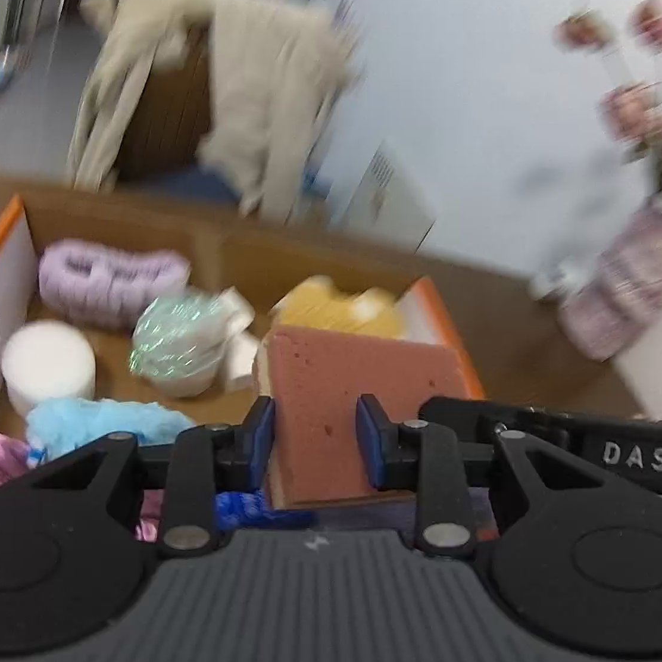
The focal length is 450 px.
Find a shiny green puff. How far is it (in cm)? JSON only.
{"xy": [178, 342], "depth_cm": 25.5}
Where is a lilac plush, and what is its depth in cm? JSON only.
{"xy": [112, 276], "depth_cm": 26.2}
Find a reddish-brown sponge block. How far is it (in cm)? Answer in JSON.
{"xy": [343, 401], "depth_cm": 15.9}
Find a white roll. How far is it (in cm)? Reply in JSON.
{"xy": [46, 365], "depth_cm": 21.9}
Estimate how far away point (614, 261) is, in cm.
53.0
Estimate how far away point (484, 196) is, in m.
0.96
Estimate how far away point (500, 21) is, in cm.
92.0
